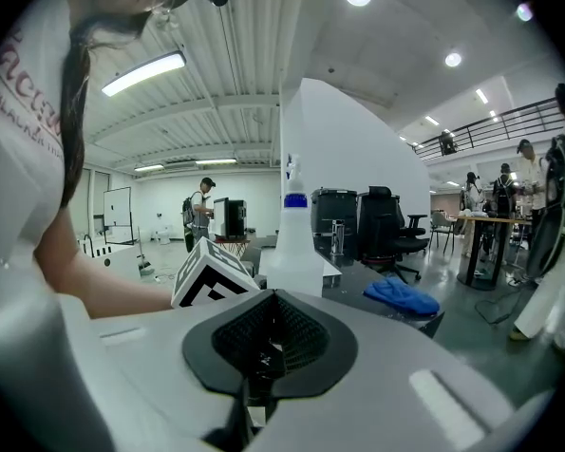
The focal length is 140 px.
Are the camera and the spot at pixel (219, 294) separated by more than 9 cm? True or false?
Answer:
true
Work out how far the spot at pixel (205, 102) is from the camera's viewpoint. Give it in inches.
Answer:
Approximately 60.1 in.
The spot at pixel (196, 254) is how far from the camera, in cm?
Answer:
13.1 cm.
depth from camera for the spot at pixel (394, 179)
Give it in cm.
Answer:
I'd say 232.0 cm.
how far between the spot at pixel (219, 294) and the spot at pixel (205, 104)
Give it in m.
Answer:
It's about 2.513 m.
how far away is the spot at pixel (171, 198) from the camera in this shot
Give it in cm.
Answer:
Estimated at 385.1 cm.
